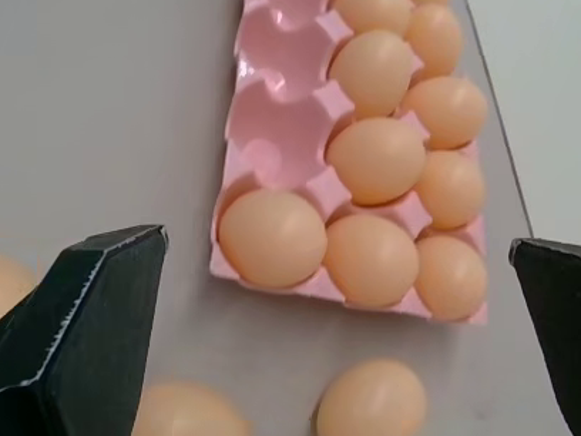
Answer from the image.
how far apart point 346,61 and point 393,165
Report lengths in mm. Somewhere around 66 mm.
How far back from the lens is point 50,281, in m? It's roughly 0.070 m from the lens.
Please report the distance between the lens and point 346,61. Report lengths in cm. 28.4 cm.
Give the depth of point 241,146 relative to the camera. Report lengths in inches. Estimated at 10.1 in.
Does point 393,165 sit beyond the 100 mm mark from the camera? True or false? True
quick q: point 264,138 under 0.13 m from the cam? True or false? False
